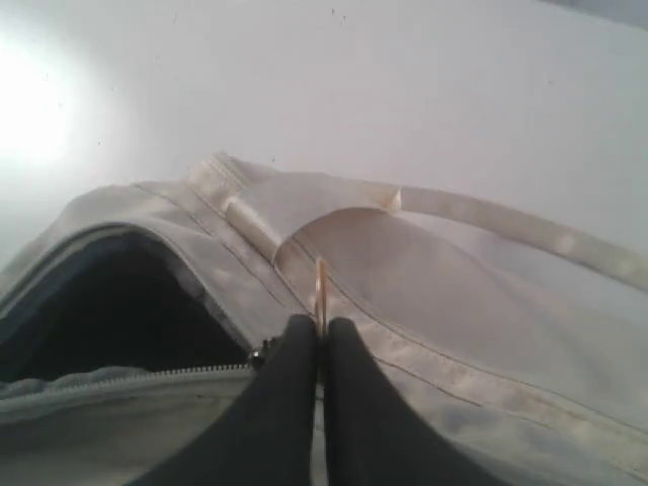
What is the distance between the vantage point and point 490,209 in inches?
13.28

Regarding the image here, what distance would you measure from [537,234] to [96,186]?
1.264ft

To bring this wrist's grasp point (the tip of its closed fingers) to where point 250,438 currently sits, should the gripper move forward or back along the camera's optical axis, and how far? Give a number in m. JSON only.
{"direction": "back", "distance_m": 0.052}

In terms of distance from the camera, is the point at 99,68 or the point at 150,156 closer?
the point at 150,156

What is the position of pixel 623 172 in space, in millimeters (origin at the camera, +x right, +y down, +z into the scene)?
(192, -32, 321)

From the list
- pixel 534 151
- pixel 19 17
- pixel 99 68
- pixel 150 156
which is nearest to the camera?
pixel 534 151

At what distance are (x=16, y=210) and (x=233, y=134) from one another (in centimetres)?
23.6

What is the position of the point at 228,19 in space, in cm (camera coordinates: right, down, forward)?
(-9.8, -21.1, 52.1)

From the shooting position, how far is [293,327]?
0.11 metres

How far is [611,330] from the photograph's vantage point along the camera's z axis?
0.913 ft

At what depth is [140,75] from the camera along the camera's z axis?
20.76 inches

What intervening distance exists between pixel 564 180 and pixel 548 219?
3.0 cm

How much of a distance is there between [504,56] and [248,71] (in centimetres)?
23.0

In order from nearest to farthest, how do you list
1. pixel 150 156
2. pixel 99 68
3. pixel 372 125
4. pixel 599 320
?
pixel 599 320
pixel 372 125
pixel 150 156
pixel 99 68

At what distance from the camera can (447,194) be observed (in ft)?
1.15

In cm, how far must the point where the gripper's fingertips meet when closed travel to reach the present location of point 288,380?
3.5

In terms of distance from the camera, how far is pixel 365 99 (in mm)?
416

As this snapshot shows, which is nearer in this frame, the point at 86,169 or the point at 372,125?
the point at 372,125

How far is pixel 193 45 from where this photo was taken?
52.2cm

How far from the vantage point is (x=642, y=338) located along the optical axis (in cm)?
27.3

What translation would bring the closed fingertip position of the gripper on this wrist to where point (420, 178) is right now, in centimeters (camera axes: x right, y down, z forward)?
(7.3, -6.5, 24.7)

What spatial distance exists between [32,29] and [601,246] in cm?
67.7

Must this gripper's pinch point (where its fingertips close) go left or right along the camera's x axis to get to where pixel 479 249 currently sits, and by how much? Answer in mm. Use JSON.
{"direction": "right", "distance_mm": 104}

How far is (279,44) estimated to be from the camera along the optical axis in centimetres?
48.0

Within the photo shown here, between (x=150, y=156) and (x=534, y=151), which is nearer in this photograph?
(x=534, y=151)

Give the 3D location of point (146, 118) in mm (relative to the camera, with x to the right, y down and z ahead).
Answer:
(-174, -103, 496)

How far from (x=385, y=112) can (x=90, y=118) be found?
0.32m
